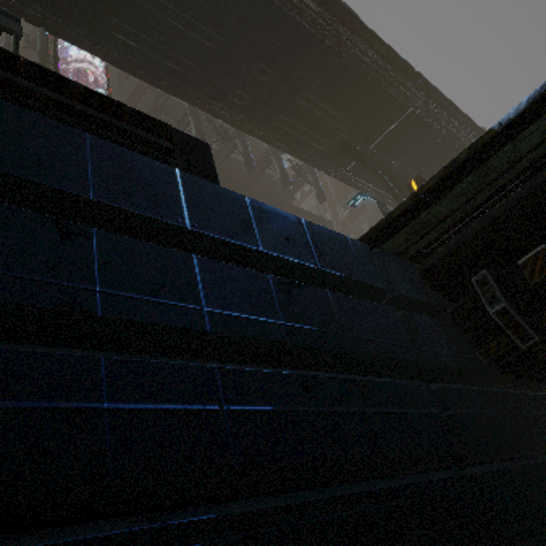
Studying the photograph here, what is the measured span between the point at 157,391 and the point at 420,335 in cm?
349

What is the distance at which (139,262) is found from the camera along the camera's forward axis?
12.2 feet

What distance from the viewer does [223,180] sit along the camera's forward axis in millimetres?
26014

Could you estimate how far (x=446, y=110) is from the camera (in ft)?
69.5

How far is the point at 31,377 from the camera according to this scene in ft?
9.27

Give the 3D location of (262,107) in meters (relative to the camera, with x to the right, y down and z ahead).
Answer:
(-0.29, -5.86, 18.29)

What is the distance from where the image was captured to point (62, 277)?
328cm

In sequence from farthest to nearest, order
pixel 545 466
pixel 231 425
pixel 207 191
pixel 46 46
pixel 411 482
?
pixel 46 46
pixel 545 466
pixel 207 191
pixel 411 482
pixel 231 425

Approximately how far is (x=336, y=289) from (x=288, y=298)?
1042 mm

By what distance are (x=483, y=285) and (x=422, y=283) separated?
84 cm

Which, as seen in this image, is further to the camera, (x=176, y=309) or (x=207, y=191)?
(x=207, y=191)

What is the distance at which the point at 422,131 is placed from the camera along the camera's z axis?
68.6 ft

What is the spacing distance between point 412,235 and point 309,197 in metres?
36.7

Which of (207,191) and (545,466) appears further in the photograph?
(545,466)

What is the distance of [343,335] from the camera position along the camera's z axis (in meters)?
4.78

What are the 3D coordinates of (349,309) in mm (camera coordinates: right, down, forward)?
(782, 356, 5122)

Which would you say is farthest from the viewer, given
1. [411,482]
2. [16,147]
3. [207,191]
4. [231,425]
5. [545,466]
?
[545,466]

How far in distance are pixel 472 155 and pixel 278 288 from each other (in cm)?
297

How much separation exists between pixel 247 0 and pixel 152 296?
1401 centimetres

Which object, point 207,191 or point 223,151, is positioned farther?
point 223,151

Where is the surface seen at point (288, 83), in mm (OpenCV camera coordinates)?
(583, -6547, 17648)

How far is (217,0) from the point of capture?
14.9 m

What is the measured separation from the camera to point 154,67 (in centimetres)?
1629
